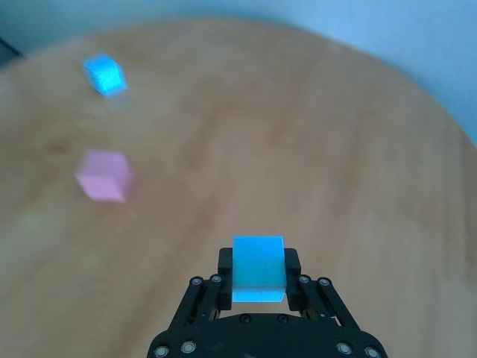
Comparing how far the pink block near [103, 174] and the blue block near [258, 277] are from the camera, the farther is the pink block.
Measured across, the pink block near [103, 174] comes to 0.05 m.
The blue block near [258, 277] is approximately 0.03 m in width.
